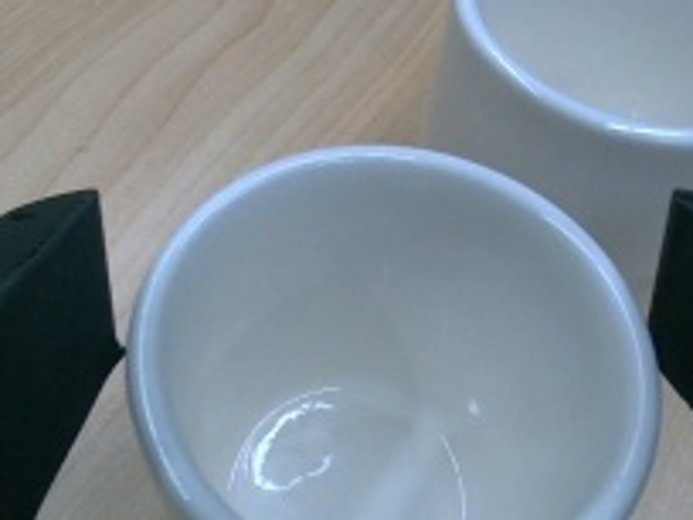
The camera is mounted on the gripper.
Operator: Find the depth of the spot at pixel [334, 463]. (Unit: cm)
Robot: 13.8 centimeters
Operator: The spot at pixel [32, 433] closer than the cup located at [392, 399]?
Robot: yes
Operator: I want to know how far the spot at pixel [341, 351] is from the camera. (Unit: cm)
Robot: 13.4 centimeters
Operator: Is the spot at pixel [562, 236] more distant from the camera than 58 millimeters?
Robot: yes
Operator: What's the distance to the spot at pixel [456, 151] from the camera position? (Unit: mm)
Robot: 137 millimeters
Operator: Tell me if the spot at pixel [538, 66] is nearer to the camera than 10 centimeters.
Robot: no
